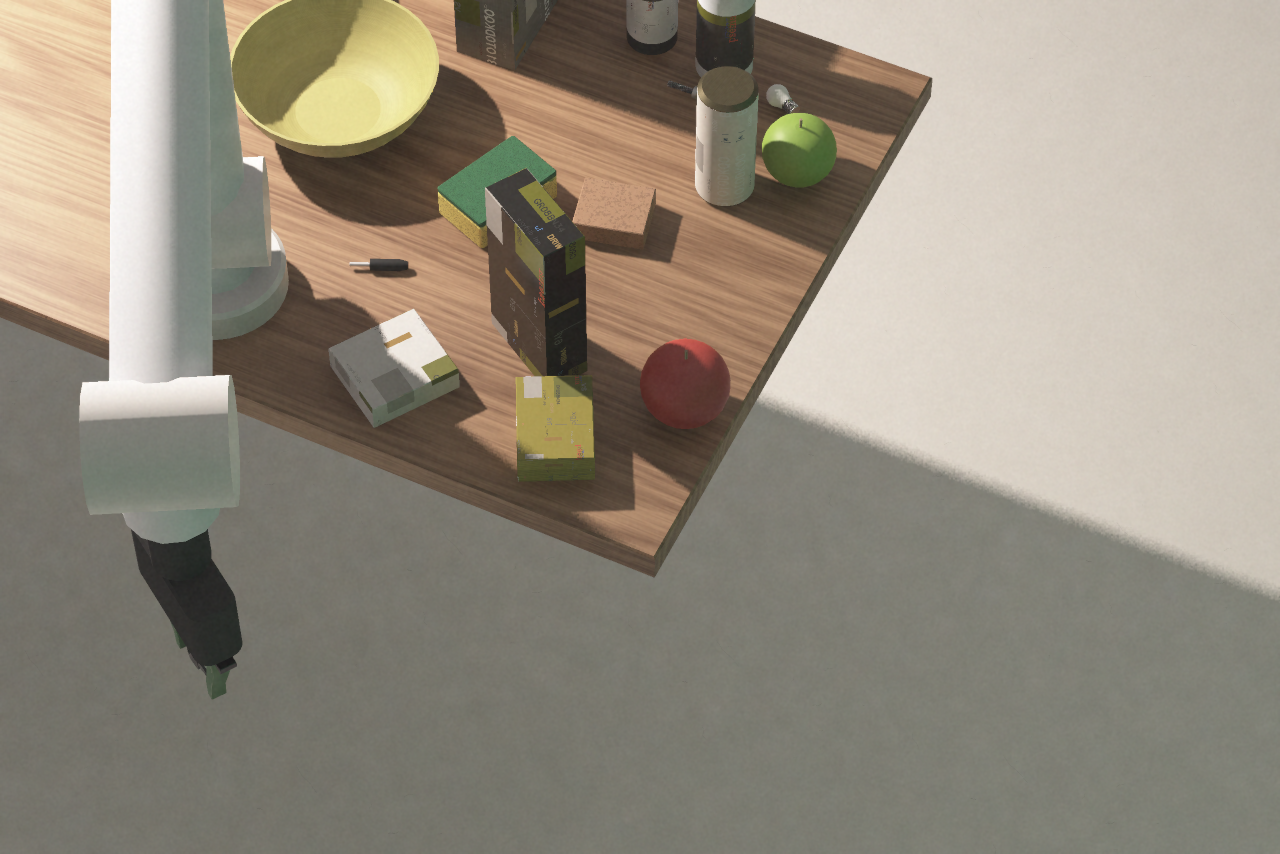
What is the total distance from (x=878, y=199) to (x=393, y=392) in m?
1.301

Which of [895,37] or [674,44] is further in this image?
[895,37]

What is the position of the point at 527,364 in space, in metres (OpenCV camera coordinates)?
(-0.096, -0.054, 2.961)

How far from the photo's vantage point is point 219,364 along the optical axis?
9.735ft

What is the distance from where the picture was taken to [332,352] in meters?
2.942

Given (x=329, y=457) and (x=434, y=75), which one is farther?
(x=329, y=457)

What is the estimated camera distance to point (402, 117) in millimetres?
3115

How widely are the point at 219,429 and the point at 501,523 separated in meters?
1.442

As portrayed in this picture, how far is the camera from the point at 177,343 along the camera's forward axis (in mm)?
2431

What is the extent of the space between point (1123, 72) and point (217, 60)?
171.9 centimetres

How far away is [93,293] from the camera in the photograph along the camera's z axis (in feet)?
9.886

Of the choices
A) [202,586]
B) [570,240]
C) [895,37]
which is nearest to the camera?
[202,586]

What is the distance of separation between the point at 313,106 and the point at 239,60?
0.264 feet

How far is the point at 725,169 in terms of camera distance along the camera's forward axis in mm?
3028

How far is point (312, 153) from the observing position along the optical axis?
3.056 metres

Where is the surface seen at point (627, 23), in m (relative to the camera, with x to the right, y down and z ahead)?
(-0.011, -0.371, 3.173)

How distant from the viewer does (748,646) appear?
3.722m
